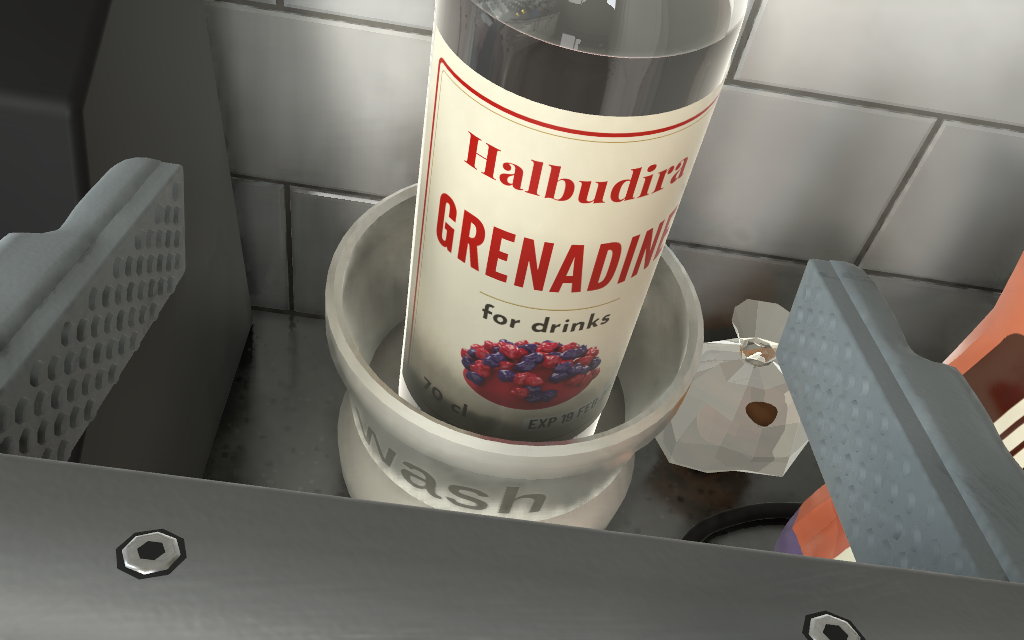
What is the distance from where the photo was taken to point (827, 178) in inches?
14.04

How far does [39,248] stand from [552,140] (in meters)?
0.119

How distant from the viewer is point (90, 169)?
0.216 meters

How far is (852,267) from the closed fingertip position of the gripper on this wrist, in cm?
5.9

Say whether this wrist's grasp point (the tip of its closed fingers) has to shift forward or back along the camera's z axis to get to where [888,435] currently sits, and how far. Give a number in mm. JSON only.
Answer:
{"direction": "back", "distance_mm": 39}

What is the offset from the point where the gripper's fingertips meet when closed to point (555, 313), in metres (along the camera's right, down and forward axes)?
(0.015, 0.008, 0.096)

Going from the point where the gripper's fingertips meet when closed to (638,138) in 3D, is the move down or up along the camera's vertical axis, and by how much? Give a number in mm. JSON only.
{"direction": "up", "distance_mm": 31}

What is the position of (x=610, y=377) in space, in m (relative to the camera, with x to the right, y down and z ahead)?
(0.031, 0.018, 0.304)

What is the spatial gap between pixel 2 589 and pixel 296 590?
0.75 inches

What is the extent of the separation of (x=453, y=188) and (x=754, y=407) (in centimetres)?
18.5

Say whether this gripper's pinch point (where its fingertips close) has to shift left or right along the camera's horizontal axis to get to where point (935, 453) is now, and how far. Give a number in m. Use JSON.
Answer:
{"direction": "right", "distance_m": 0.055}

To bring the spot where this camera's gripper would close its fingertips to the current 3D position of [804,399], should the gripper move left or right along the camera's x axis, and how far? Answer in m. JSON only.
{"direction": "right", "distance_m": 0.050}

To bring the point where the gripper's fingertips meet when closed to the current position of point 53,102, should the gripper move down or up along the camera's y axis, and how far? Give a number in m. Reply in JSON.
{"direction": "up", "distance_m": 0.036}

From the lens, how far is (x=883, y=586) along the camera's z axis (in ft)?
0.256

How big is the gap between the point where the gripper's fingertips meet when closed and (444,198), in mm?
88

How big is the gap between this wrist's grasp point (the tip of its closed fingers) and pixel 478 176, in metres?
0.074

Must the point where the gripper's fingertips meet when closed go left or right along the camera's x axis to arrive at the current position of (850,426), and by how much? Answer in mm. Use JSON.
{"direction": "right", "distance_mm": 51}

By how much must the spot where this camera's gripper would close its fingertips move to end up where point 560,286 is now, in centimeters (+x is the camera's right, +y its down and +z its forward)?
(1.5, 0.1, 8.8)

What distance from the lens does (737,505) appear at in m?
0.398

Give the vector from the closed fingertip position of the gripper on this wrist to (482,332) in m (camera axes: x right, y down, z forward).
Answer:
(-0.005, 0.013, 0.106)
